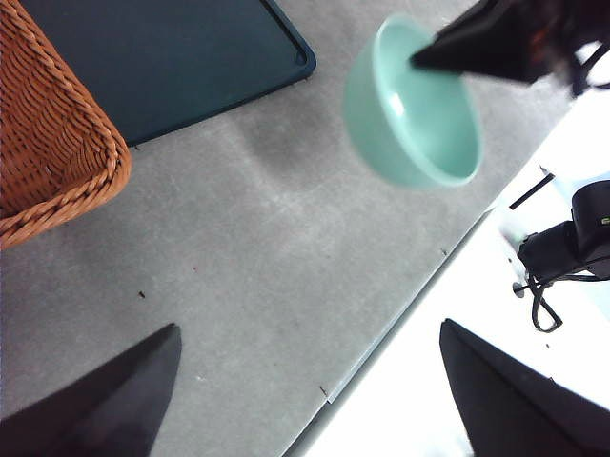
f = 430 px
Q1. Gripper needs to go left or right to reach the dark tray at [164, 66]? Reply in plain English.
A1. Left, as far as I can tell.

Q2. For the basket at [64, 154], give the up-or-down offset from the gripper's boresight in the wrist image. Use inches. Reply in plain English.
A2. Moving 0.6 inches up aligns it.

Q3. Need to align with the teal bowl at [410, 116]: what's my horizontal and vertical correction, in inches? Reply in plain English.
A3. I'd say 3.3 inches to the right and 1.2 inches up.

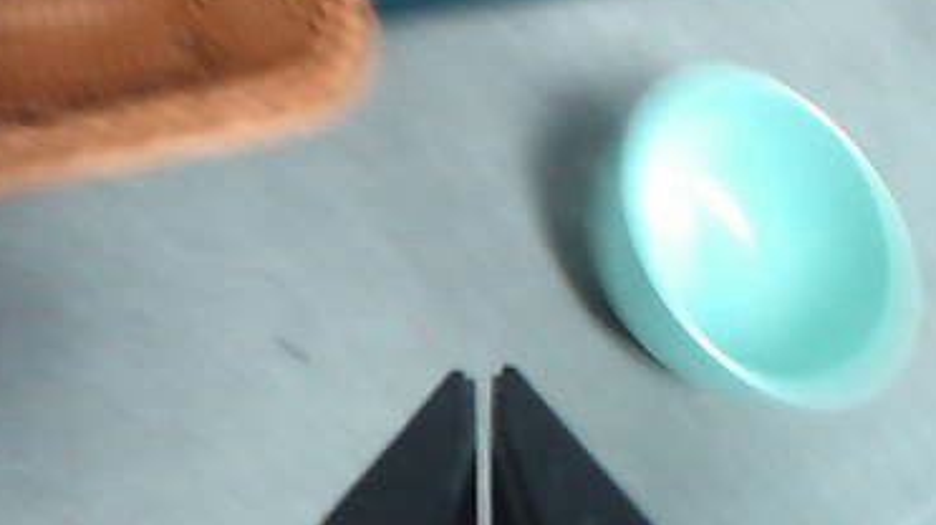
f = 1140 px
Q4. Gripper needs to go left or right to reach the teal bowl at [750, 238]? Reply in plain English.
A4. Right, as far as I can tell.

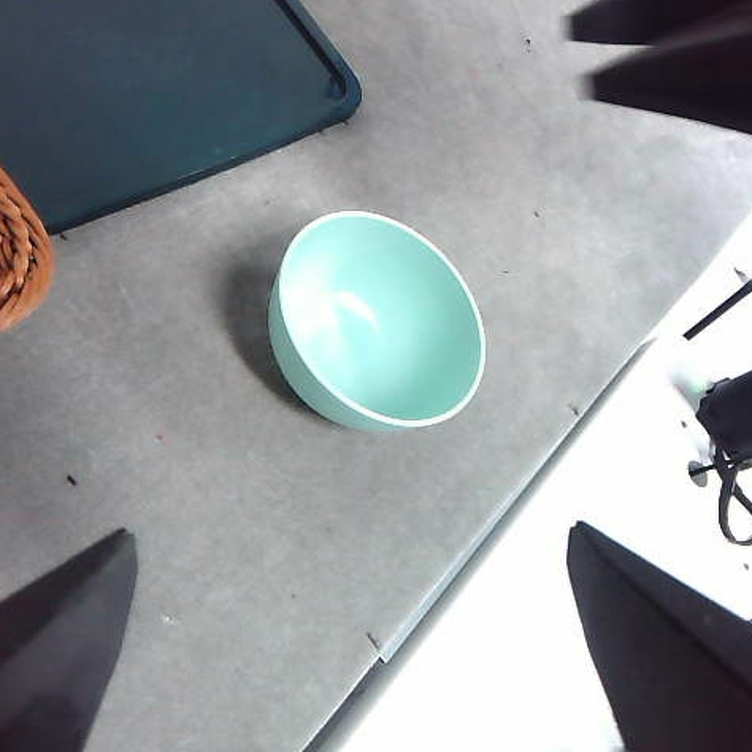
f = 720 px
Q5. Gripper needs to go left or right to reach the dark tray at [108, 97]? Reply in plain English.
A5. Left, as far as I can tell.

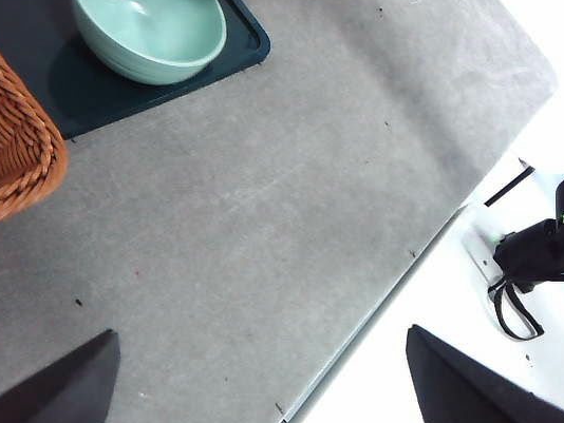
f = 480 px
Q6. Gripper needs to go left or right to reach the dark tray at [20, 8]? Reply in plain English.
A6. Left, as far as I can tell.

